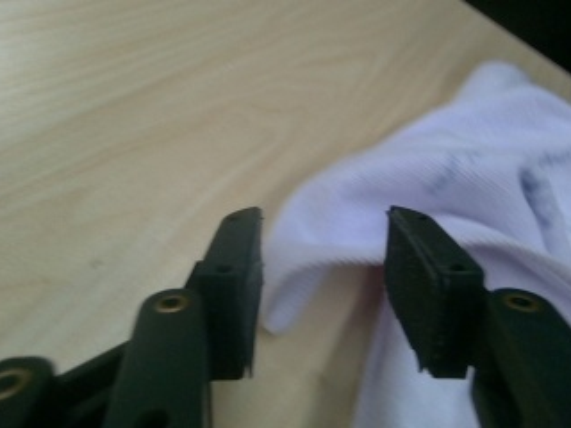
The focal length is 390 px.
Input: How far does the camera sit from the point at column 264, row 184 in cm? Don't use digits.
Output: eighteen centimetres
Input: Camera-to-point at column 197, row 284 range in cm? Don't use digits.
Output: seven centimetres
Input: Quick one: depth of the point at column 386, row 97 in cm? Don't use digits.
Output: twenty-five centimetres
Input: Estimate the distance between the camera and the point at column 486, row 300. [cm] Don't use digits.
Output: seven centimetres
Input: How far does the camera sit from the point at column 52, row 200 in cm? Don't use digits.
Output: fourteen centimetres
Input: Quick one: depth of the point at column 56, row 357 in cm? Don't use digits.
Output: eleven centimetres
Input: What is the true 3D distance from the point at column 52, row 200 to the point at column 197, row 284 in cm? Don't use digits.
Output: ten centimetres
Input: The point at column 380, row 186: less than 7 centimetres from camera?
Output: nope
